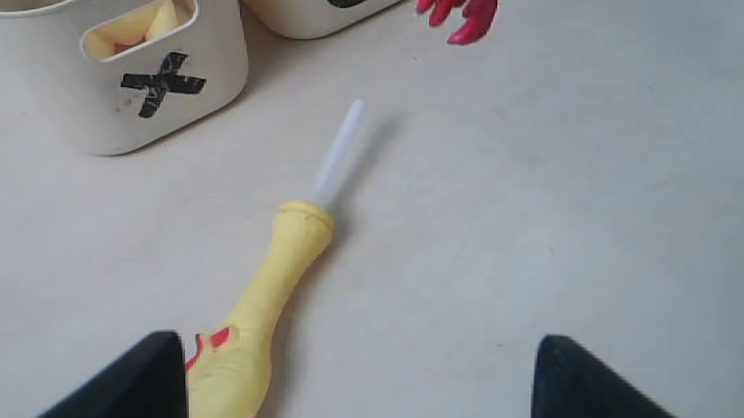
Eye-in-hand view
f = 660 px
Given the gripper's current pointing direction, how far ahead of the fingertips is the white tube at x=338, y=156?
14.8 in
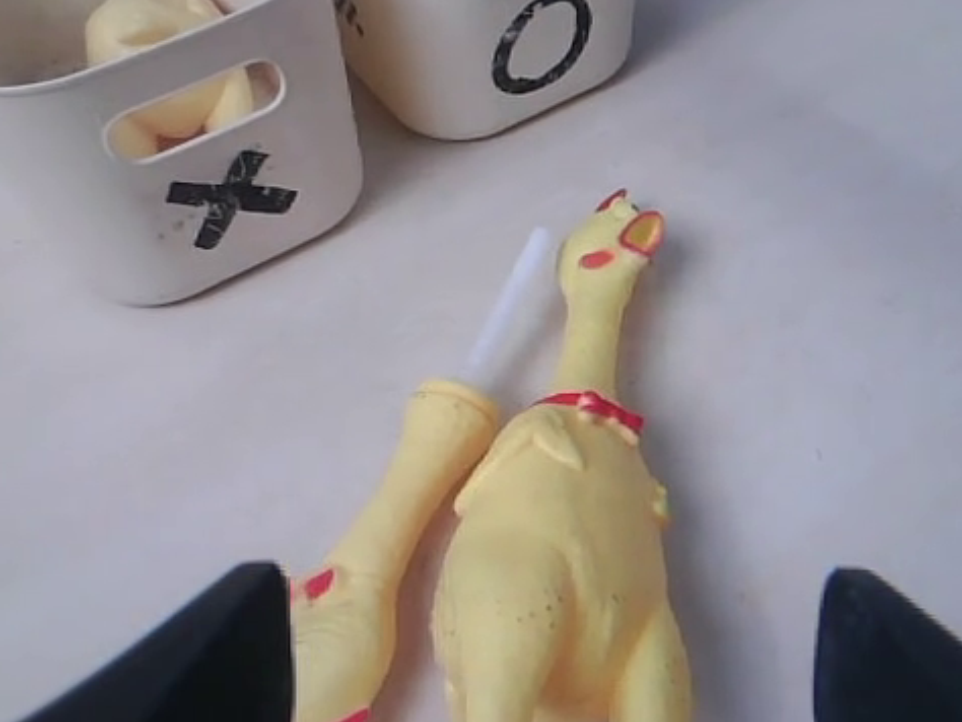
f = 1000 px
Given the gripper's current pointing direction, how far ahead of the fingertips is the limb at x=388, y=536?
9.6 in
